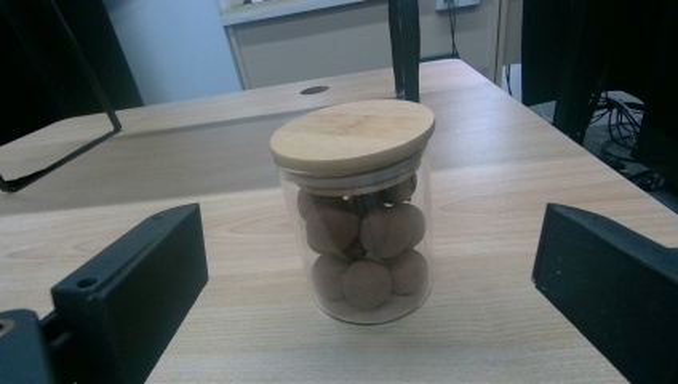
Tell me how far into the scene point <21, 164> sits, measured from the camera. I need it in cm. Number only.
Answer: 46.3
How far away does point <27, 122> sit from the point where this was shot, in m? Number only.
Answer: 1.423
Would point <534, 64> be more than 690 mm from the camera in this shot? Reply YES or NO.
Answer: YES.
